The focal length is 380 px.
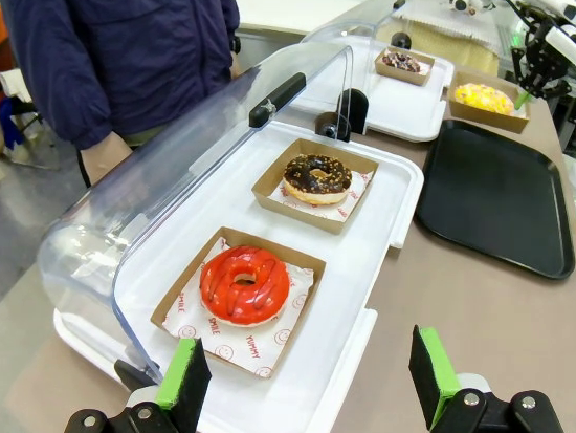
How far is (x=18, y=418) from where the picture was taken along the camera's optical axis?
28.2cm

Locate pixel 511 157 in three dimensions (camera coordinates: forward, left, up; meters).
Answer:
(0.631, -0.425, 0.114)

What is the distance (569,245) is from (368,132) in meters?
0.394

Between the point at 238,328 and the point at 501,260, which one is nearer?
the point at 238,328

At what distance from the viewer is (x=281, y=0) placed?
4.616ft

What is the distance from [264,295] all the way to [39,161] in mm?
2287

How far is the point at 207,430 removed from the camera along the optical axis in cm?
27.9

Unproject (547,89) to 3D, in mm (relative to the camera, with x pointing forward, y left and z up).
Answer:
(500, -428, 212)

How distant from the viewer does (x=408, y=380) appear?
34.0cm

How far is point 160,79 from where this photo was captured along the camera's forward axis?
610 mm

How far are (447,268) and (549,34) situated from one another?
1.174ft

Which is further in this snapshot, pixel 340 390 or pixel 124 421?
pixel 340 390

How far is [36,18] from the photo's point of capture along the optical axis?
1.354ft

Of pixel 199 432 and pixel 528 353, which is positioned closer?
pixel 199 432

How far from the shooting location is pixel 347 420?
311mm

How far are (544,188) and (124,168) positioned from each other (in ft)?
2.155

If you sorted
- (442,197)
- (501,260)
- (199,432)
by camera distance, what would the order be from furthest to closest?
(442,197) → (501,260) → (199,432)

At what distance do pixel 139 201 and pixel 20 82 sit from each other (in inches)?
86.88

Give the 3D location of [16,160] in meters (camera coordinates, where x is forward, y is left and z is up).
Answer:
(2.049, 1.798, 0.382)

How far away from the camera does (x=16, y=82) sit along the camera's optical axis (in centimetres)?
170.9

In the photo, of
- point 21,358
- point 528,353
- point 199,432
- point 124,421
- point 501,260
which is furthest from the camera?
point 21,358

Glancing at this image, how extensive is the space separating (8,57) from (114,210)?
2386mm

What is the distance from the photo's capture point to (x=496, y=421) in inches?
3.28
